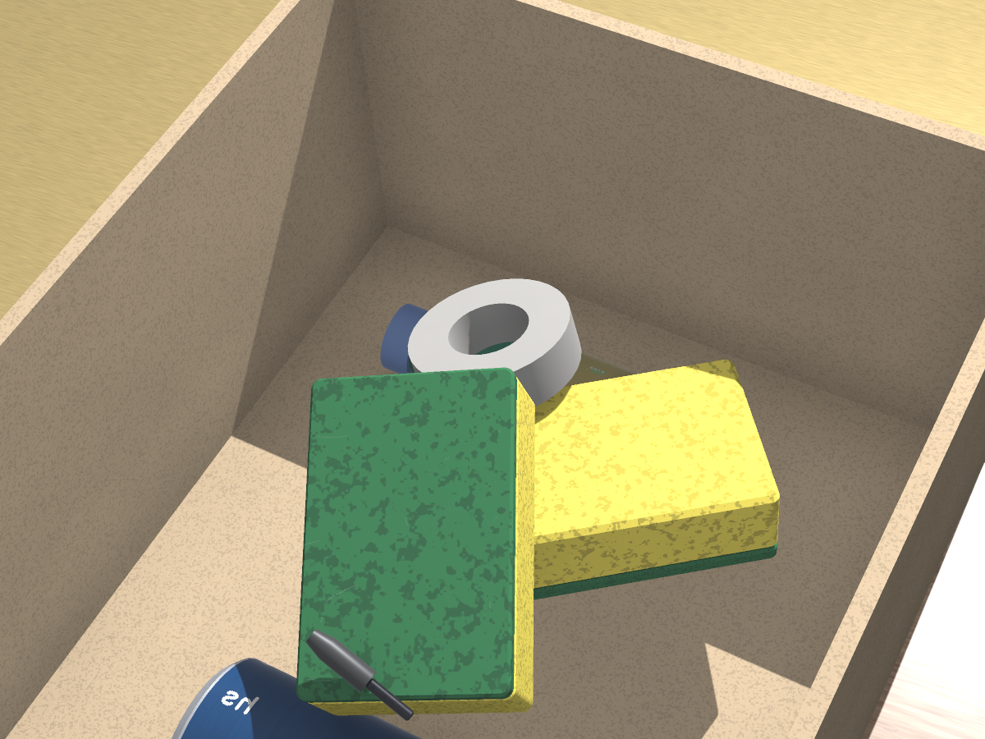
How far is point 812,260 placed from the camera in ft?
2.319

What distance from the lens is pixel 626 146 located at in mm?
711

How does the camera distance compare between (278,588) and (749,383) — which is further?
(749,383)

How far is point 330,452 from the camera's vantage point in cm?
61.0

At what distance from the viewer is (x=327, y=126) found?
2.442 ft

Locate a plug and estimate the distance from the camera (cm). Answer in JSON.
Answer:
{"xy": [354, 670], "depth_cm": 57.3}

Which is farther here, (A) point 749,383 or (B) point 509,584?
(A) point 749,383

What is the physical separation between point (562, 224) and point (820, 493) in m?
0.160

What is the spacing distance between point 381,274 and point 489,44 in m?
0.150

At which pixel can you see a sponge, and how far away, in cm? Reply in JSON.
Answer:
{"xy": [421, 541], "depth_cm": 59.2}

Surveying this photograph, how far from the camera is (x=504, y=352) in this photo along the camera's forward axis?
25.99 inches

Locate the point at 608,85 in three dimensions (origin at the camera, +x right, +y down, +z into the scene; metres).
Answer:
(0.045, -0.111, 0.689)

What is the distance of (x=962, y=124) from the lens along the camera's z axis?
1.874 metres

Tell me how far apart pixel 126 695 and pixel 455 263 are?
0.827 feet

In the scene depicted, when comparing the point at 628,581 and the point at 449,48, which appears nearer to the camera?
the point at 628,581

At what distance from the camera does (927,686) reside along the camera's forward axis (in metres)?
0.683

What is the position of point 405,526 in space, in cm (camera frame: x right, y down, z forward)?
(-2.9, 5.3, 59.5)

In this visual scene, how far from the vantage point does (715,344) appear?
0.780m

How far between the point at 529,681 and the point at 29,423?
197 mm
